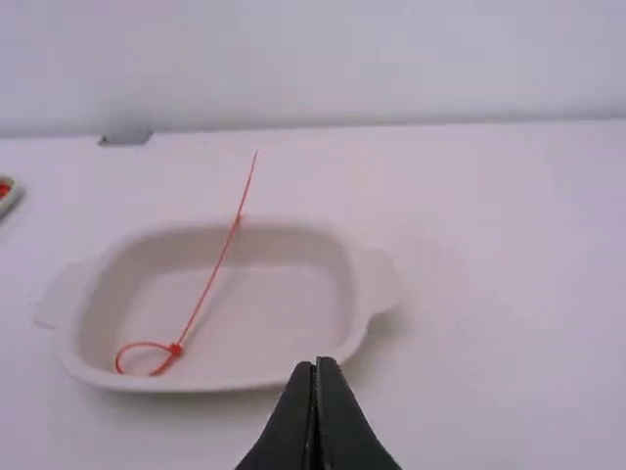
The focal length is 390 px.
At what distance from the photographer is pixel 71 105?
20.44 inches

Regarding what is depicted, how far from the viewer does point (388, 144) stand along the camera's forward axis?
490mm

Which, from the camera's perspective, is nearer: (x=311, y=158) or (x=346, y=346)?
(x=346, y=346)

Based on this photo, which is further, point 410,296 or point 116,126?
point 116,126

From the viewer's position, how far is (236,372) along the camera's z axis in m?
0.26

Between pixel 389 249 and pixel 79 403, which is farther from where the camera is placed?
pixel 389 249

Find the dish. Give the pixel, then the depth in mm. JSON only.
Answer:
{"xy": [374, 282], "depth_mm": 270}

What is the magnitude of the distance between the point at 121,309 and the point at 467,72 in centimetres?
49.2

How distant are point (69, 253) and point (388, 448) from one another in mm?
316

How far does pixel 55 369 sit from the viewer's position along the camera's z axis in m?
0.26

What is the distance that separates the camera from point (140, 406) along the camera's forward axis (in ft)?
0.79

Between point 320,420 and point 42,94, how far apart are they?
24.29 inches

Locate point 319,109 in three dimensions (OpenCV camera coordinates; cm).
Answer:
(0.7, -18.1, 53.1)

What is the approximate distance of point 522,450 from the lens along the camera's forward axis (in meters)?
0.22

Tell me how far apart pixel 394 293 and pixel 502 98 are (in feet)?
1.33

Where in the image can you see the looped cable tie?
(210,284)

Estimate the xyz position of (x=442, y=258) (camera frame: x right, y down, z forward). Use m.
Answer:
(0.112, 0.016, 0.335)

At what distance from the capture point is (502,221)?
37.0 cm

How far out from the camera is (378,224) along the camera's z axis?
0.37m
